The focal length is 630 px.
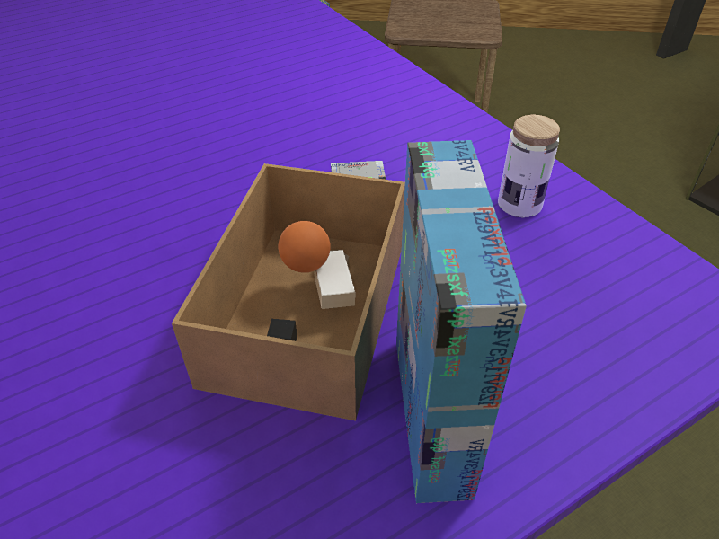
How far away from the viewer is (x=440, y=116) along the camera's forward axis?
1.191 metres

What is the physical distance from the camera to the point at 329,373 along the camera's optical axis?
666mm

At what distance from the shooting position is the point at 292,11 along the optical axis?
1.545m

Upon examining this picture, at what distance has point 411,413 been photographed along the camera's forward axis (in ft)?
2.162

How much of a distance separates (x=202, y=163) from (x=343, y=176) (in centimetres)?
34.4

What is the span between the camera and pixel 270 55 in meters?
1.376

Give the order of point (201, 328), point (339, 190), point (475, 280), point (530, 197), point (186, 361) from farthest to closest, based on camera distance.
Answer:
point (530, 197) → point (339, 190) → point (186, 361) → point (201, 328) → point (475, 280)

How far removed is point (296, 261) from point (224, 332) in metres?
0.159

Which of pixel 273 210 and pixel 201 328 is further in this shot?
pixel 273 210

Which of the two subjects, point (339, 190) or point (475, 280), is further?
point (339, 190)

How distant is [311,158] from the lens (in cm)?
109.4

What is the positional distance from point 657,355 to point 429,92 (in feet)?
2.288

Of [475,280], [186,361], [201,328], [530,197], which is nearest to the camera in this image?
[475,280]

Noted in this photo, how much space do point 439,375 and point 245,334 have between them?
0.801 ft

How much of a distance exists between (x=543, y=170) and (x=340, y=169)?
1.047ft

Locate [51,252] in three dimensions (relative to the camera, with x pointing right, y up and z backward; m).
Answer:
(-0.453, 0.024, -0.925)

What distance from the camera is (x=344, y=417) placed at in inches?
28.34

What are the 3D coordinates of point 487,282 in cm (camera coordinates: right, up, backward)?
(9.3, -0.9, -45.8)

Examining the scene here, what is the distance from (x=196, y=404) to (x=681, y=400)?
1.866 ft

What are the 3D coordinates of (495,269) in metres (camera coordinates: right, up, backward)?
(0.101, 0.000, -0.468)

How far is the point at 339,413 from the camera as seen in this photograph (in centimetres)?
71.7

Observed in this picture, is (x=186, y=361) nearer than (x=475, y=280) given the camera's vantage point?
No

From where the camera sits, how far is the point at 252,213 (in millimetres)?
844
